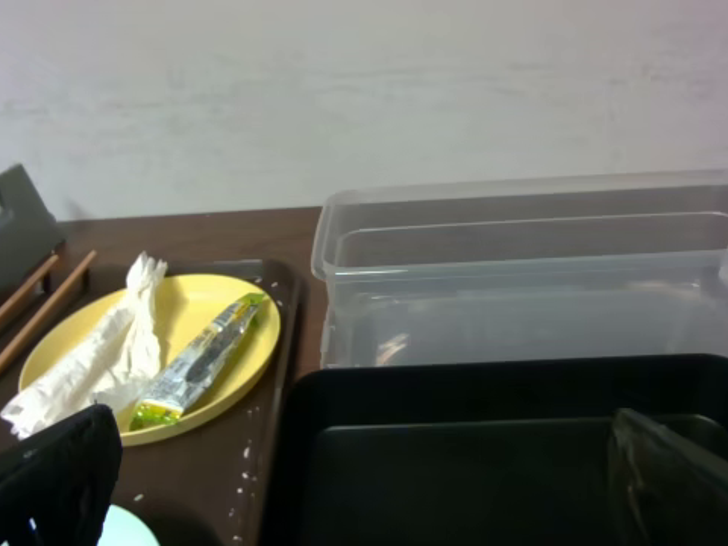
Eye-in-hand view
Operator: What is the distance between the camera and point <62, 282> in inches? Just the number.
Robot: 18.4
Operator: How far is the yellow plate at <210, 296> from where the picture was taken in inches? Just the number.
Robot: 16.4
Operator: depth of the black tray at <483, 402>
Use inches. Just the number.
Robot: 11.8
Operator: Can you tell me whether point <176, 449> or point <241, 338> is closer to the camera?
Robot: point <176, 449>
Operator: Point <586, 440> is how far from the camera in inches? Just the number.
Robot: 11.2
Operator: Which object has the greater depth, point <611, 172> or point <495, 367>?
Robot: point <611, 172>
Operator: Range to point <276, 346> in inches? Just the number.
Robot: 14.8
